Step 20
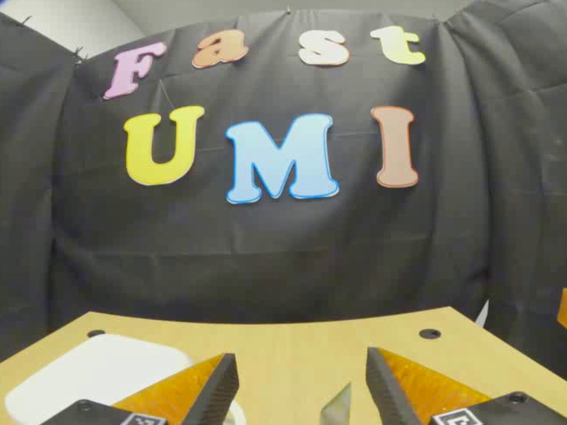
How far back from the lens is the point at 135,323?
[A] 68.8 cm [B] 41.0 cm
A
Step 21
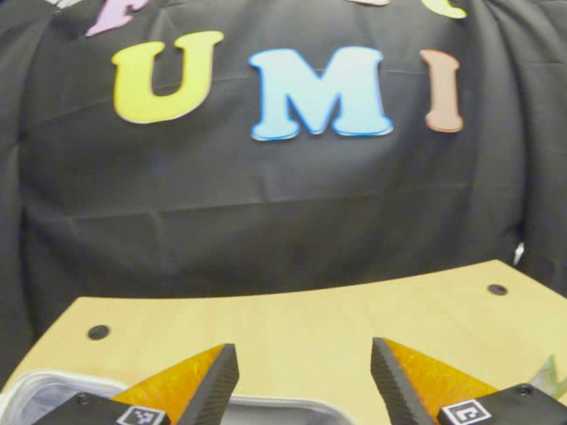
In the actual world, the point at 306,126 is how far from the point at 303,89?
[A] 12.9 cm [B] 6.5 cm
A
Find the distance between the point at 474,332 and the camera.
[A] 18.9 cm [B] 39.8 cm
B
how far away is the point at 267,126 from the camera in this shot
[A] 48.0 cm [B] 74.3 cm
B
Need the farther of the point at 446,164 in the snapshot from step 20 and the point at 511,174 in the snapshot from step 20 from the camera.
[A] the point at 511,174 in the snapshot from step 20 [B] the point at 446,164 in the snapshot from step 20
B
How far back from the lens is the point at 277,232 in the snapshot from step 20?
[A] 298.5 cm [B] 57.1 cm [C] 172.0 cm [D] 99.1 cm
D
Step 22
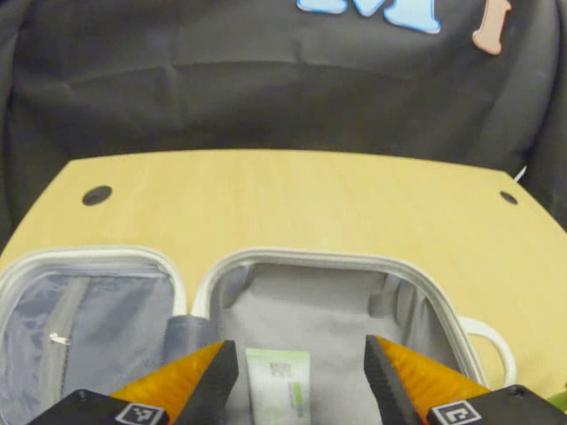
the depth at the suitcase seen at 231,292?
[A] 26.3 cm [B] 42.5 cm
A
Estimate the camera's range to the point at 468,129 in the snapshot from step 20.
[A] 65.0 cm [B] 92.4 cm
B
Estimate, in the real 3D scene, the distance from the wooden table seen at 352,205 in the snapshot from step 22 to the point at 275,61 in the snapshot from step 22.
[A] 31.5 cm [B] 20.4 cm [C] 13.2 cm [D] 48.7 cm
D
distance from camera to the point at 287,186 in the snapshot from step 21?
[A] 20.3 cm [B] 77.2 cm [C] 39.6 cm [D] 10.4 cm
B
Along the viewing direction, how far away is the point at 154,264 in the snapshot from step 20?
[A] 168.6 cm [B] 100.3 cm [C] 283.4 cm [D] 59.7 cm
B
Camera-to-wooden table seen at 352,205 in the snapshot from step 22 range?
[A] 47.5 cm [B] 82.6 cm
A
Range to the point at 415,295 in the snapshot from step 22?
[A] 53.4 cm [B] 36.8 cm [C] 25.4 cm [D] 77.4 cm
C
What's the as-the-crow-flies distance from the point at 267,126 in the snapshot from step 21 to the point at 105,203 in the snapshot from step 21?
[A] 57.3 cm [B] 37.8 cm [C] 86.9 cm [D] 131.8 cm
A
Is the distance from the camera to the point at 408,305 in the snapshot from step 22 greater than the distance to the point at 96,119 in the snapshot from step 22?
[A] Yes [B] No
B
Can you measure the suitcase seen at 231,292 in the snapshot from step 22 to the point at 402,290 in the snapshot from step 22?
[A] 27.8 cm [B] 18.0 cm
B
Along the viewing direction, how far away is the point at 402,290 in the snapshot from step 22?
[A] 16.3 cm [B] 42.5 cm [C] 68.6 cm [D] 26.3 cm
D
